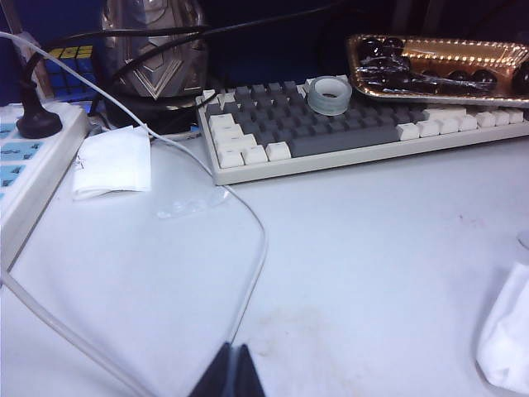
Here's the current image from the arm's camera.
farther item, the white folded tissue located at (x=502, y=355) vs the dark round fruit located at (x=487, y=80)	the dark round fruit
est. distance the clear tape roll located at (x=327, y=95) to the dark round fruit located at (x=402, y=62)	0.098 meters
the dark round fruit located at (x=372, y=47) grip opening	0.029 meters
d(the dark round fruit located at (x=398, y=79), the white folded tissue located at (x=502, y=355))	0.293 meters
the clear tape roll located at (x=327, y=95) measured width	0.044 meters
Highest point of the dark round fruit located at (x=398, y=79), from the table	0.072 meters
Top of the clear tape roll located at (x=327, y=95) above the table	0.066 meters
